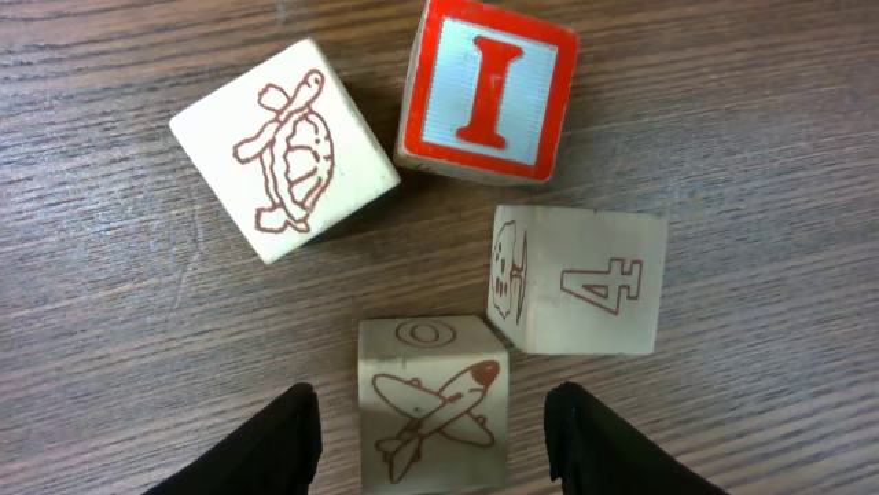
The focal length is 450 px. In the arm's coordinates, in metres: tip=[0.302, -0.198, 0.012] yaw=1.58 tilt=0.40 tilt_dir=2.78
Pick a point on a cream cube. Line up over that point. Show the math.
Cream cube: at (578, 259)
Where the gripper would land: (436, 406)
Error right in the picture ≈ 0.028 m
Error up in the picture ≈ 0.032 m
Picture right, in the arm's axes = (cos(yaw), sin(yaw)) = (cos(1.58), sin(1.58)) = (-0.009, 1.000)
Picture up, in the arm's axes = (-sin(yaw), cos(yaw)) = (-1.000, -0.009)
Move = error right × picture right + error up × picture up = 0.028 × (-0.009, 1.000) + 0.032 × (-1.000, -0.009) = (-0.032, 0.028) m
Goal = tip + move = (0.302, -0.198) + (-0.032, 0.028) = (0.270, -0.170) m
Distance to move = √((-0.032)² + 0.028²) = 0.043 m
Lined up already (within 0.02 m)? 0.043 ≥ 0.02, so no
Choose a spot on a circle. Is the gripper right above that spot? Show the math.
Circle: at (422, 334)
Where the gripper would land: (436, 406)
Error right in the picture ≈ -0.002 m
Error up in the picture ≈ 0.013 m
Picture right, in the arm's axes = (cos(yaw), sin(yaw)) = (cos(1.58), sin(1.58)) = (-0.009, 1.000)
Picture up, in the arm's axes = (-sin(yaw), cos(yaw)) = (-1.000, -0.009)
Move = error right × picture right + error up × picture up = -0.002 × (-0.009, 1.000) + 0.013 × (-1.000, -0.009) = (-0.013, -0.002) m
Goal = tip + move = (0.302, -0.198) + (-0.013, -0.002) = (0.289, -0.200) m
Distance to move = √((-0.013)² + (-0.002)²) = 0.013 m
Lined up (within 0.02 m)? 0.013 < 0.02, so yes
